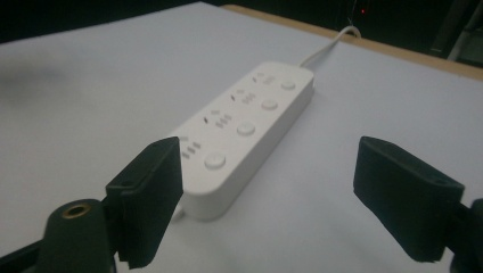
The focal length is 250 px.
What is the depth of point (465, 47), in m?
1.251
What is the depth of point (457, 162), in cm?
21.5
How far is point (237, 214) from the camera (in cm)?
17.9
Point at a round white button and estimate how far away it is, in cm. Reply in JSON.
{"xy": [215, 160], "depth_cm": 17.7}
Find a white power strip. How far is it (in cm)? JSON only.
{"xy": [230, 135], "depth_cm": 19.9}
